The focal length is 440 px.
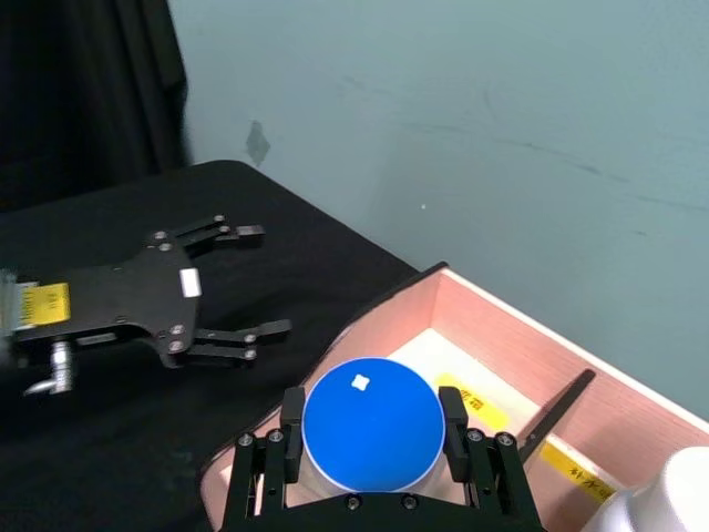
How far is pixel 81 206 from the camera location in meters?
0.605

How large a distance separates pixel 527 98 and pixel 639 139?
0.091 meters

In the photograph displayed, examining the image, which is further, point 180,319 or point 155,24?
point 155,24

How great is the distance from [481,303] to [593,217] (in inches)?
6.12

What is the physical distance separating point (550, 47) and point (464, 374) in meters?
0.255

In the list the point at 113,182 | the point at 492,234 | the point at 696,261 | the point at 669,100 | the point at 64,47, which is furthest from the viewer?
the point at 113,182

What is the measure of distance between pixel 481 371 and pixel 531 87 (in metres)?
0.233

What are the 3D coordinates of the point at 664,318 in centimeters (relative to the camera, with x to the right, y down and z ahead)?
(25.2, 4.2, 34.8)

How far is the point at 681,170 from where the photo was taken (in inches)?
11.85

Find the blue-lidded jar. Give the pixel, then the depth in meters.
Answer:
(373, 423), 0.143 meters

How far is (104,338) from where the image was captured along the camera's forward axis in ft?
0.827

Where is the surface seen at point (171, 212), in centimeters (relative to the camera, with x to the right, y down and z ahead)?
(-25.0, -7.6, 60.4)

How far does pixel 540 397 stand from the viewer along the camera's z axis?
270 mm

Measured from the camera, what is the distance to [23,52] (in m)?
0.698

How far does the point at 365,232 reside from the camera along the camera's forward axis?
0.591 metres

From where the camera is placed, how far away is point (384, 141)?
0.499 metres

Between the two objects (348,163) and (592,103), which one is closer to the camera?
(592,103)

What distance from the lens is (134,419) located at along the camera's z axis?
0.344 m
